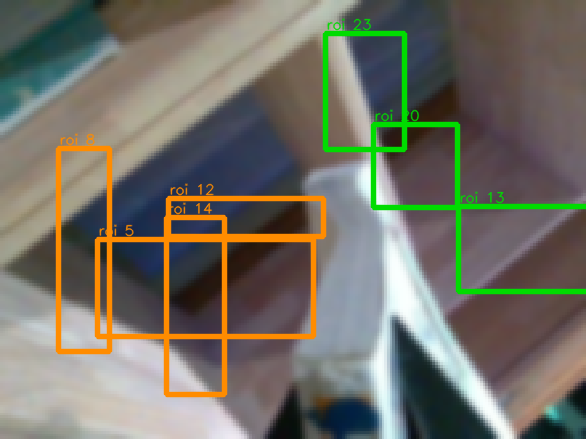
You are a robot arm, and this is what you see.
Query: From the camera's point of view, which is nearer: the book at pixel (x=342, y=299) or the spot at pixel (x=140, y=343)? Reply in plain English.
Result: It's the book at pixel (x=342, y=299).
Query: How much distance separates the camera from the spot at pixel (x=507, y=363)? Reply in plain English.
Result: 73.9 centimetres, roughly.
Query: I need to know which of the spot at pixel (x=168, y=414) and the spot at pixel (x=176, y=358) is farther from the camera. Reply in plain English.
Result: The spot at pixel (x=176, y=358) is the more distant one.
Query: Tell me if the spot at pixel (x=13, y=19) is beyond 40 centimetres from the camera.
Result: no
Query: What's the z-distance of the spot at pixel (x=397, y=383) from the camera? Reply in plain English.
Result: 7.6 centimetres.
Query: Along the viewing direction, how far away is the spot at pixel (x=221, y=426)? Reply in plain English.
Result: The depth is 63.5 centimetres.
